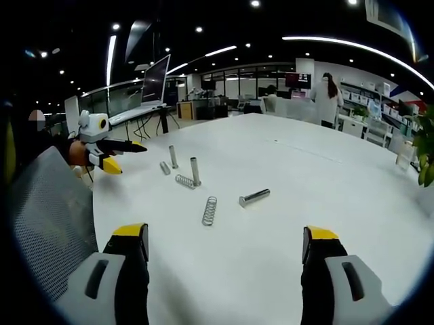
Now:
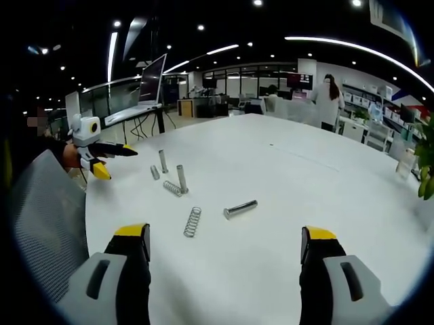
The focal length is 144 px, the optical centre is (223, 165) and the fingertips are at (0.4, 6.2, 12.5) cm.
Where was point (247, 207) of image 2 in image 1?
[261, 196]
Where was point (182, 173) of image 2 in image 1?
[195, 166]
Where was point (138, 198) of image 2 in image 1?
[150, 192]
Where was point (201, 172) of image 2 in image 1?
[212, 166]
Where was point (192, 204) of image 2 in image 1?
[207, 195]
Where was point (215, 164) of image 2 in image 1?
[224, 159]
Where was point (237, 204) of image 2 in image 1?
[250, 193]
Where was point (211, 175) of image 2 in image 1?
[221, 169]
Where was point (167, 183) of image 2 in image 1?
[179, 176]
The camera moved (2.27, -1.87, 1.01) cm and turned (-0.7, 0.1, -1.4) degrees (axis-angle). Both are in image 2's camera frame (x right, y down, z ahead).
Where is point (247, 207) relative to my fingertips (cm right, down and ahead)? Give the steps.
Same point in image 1: (261, 196)
Lens distortion: small
Without the rotation = (261, 196) rotated by (0.7, -0.1, 1.4) degrees = (260, 195)
Parallax in x = 260 − 247 = 13 px
Pixels from centre = 260 − 223 = 37 px
Depth = (focal length × move right − pixels from centre × move ahead) / parallax = (144 × 2.27 − 37 × 1.01) / 13 = (326.88 − 37.37) / 13 = 289.51 / 13 = 22.3 cm
Right of the camera ≈ 4.0 cm
Down from the camera ≈ 6.9 cm
From the fingertips = (right, down, depth) − fingertips = (4.0, 6.9, 22.3) − (0.4, 6.2, 12.5) = (3.6, 0.7, 9.8) cm
Between the fingers? no
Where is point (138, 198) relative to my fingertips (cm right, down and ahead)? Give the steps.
Same point in image 1: (150, 192)
Lens distortion: too large to triangulate
Estimated depth ≈ 25.2 cm
Right of the camera ≈ -17.2 cm
Down from the camera ≈ 6.7 cm
From the fingertips = (right, down, depth) − fingertips = (-17.2, 6.7, 25.2) − (0.4, 6.2, 12.5) = (-17.6, 0.5, 12.7) cm
Between the fingers? no
